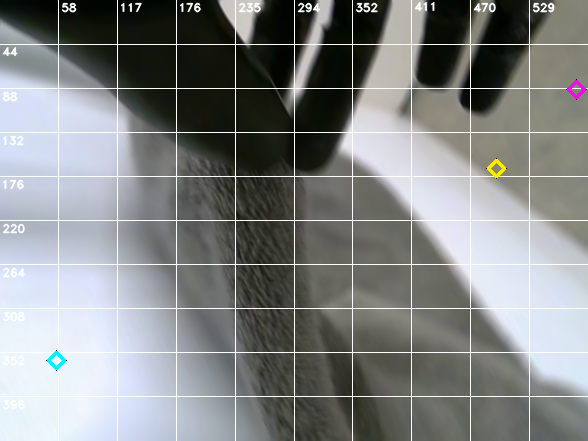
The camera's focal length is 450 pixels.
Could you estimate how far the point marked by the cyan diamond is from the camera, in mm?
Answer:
195
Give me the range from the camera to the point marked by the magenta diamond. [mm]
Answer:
708
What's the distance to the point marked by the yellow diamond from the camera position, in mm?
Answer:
822
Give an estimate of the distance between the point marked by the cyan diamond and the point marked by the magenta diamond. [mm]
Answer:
806
